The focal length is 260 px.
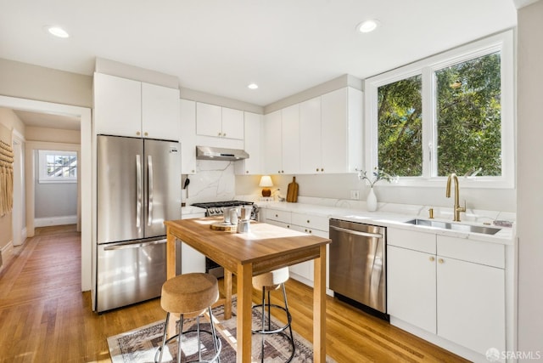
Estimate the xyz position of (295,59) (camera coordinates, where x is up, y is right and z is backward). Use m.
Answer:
(1.25, 0.25, -2.68)

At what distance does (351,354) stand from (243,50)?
2735 millimetres

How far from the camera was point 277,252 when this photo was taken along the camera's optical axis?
1.32m

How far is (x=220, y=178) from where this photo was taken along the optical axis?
4.11 m

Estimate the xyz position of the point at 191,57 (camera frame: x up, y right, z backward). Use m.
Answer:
(1.25, -0.81, -2.62)

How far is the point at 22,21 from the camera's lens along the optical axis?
6.58ft

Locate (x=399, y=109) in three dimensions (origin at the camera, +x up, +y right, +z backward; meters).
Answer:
(0.83, 1.47, -3.00)

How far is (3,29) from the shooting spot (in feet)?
6.88

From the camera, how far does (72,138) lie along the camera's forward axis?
20.2ft

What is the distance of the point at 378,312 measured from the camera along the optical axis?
2.42 m

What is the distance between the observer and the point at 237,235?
5.49 feet

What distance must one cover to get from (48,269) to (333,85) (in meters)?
4.67

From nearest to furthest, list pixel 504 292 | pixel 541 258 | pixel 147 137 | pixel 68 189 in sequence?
pixel 541 258 → pixel 504 292 → pixel 147 137 → pixel 68 189

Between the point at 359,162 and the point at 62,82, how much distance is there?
351 centimetres

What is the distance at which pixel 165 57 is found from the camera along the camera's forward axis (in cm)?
262

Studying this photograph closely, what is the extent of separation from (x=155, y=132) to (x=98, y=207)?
3.16ft

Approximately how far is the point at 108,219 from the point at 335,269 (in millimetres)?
2373

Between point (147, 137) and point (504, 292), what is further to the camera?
point (147, 137)

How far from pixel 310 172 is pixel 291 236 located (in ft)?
6.32

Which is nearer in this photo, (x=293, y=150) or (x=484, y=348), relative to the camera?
(x=484, y=348)

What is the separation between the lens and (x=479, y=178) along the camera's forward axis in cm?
234

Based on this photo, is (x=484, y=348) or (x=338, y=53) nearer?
(x=484, y=348)

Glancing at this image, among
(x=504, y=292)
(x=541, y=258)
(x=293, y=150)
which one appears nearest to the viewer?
(x=541, y=258)
